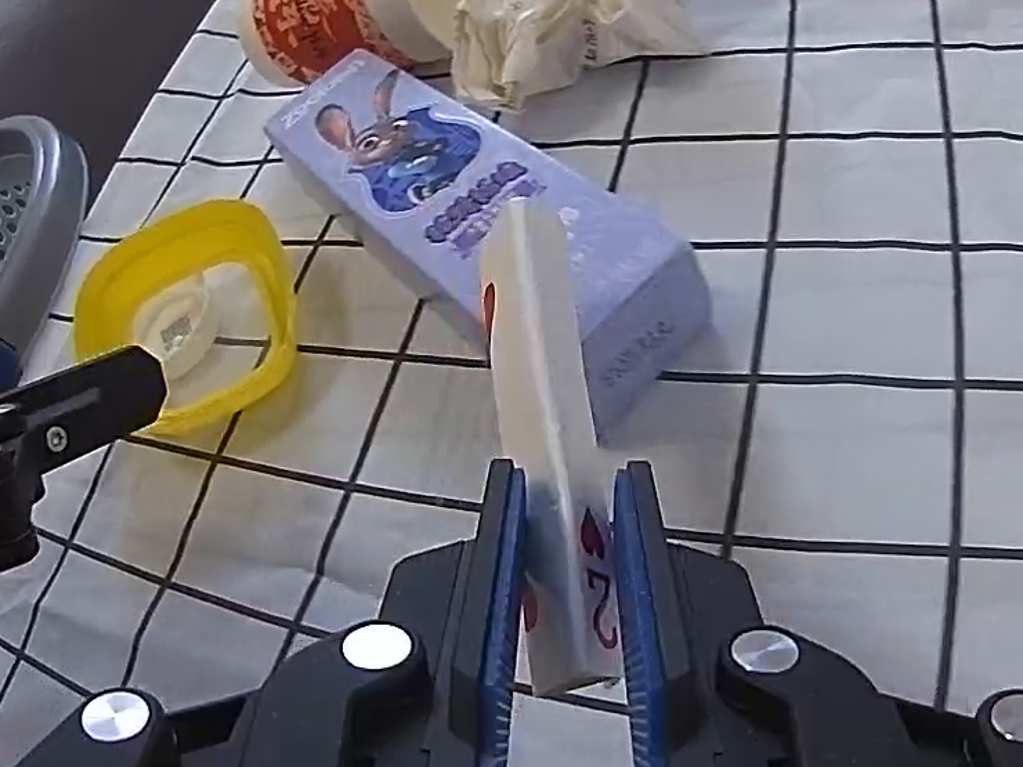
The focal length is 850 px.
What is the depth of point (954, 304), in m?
0.184
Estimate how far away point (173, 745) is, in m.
0.064
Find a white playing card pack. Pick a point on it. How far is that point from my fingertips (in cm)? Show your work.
Where the fingertips would meet: at (576, 507), depth ≈ 12.9 cm
White playing card pack: at (556, 413), depth ≈ 12.4 cm
Ahead = object depth − fingertip depth = 12.4 − 12.9 = -0.5 cm
Right of the fingertips ≈ -0.3 cm
Down from the fingertips ≈ -1.6 cm
Total distance = √(ahead² + right² + down²) = √((-0.5)² + (-0.3)² + (-1.6)²) = 1.7 cm
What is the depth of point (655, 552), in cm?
9.3
